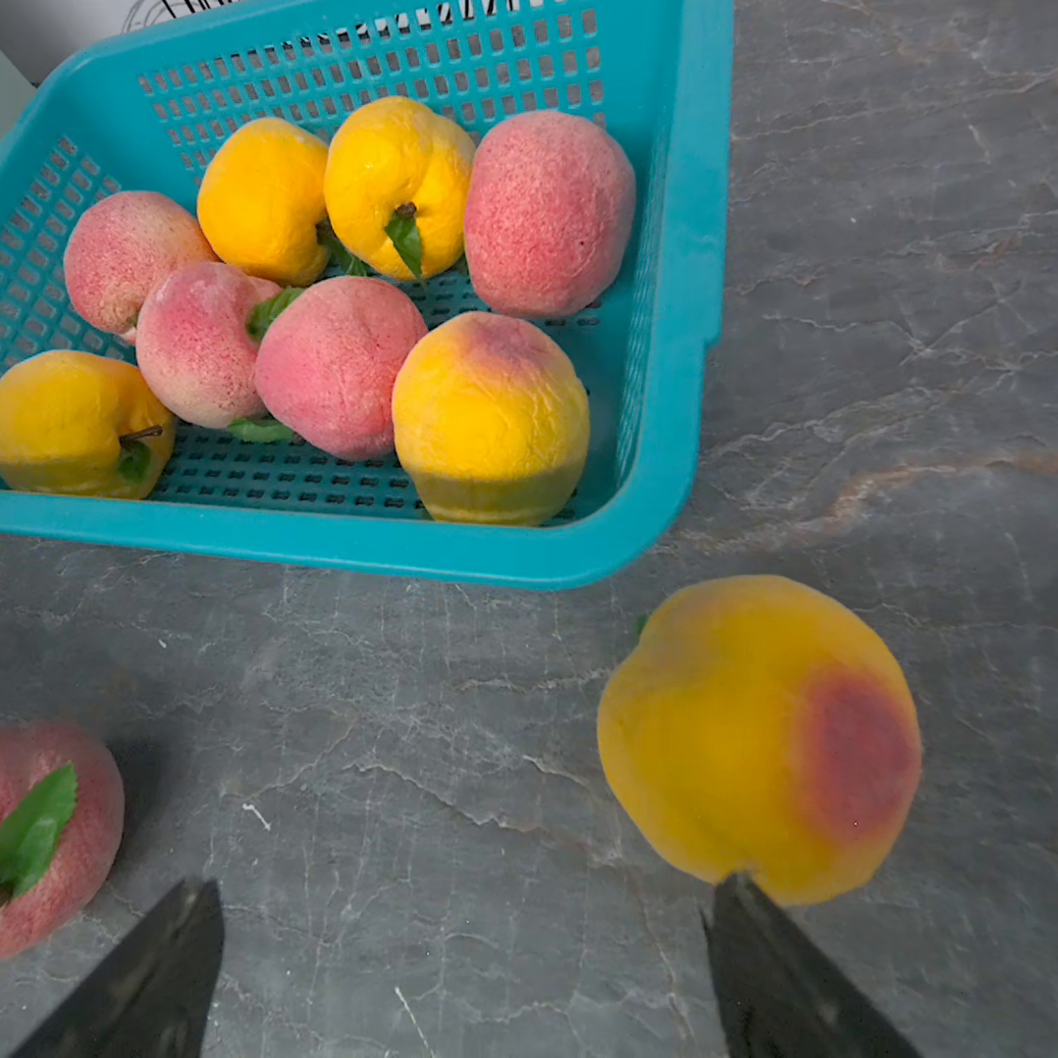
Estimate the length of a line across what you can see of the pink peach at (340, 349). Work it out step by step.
True span ≈ 6.7 cm
Opposite edges: (312, 444), (362, 277)
Span in pixels = √((362 − 312)² + (444 − 277)²) = 174 px
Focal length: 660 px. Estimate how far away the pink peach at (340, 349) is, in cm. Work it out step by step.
Depth = focal length × true span ÷ span in pixels = 660 × 6.7 ÷ 174 = 25.4 cm
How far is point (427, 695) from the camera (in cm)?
25.5
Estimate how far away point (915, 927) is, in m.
0.183
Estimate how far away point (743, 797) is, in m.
0.148
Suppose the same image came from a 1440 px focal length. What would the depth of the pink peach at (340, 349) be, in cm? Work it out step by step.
Depth = focal length × true span ÷ span in pixels = 1440 × 6.7 ÷ 174 = 55.4 cm
